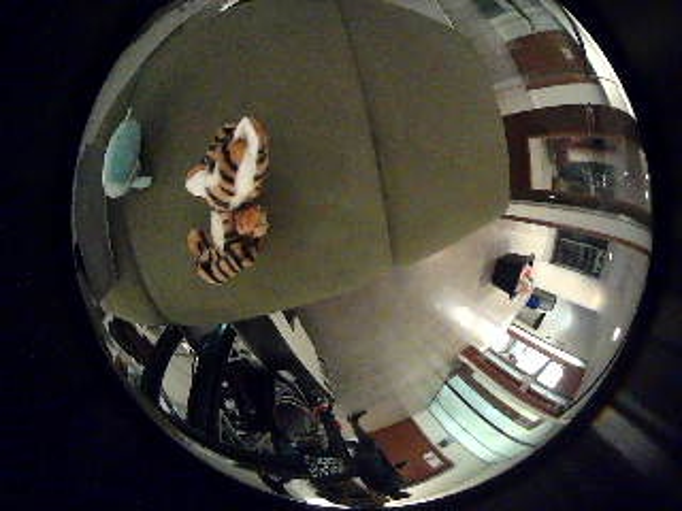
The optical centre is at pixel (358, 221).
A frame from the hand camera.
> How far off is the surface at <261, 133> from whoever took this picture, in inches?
4.3 in
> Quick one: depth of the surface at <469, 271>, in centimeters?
116.4 cm
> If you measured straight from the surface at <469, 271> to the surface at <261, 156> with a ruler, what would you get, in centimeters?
153.3 cm
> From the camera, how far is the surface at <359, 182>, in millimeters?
258 mm
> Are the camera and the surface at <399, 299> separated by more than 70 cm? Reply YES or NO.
YES
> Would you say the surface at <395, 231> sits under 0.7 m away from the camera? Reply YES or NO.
YES
